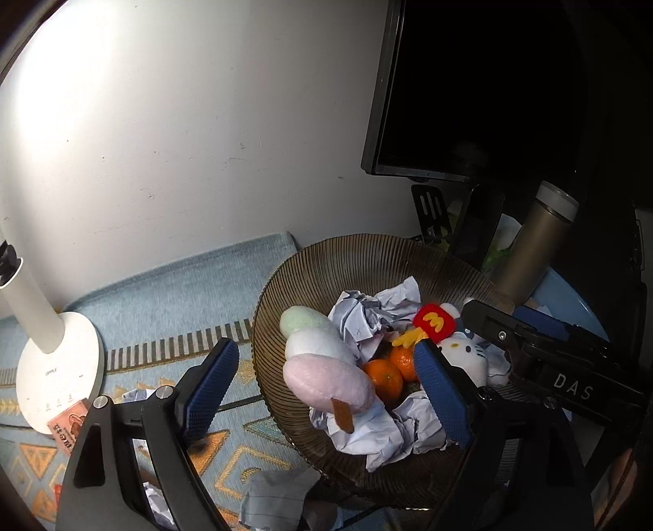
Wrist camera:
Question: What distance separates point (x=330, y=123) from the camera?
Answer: 24.1 cm

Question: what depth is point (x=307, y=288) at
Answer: 24.0 cm

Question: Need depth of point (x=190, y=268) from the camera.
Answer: 26.5 cm

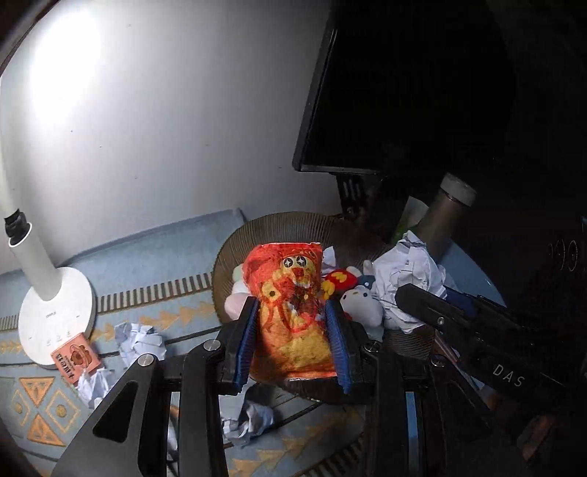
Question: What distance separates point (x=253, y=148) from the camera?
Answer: 30.1 cm

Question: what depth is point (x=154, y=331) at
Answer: 18.7 cm

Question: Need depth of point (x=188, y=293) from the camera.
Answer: 26.8 cm

